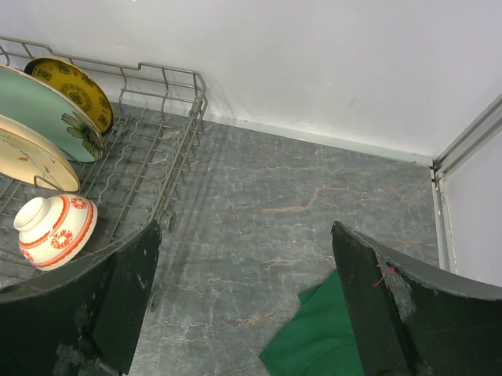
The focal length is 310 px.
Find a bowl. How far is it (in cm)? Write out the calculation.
Location: (55, 226)
Edges: (29, 200), (79, 250)
Size in the image = √((79 − 29)² + (250 − 200)²) = 71 px
Actual size ≈ 9.6 cm
Depth = focal length × actual size ÷ size in the image = 310 × 9.6 ÷ 71 = 41.9 cm
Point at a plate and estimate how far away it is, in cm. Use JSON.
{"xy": [58, 74], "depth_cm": 49.3}
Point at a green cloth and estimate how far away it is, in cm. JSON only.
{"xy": [316, 345], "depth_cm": 39.3}
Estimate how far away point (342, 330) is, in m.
0.40
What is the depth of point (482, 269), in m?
0.45
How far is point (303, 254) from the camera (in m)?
0.48
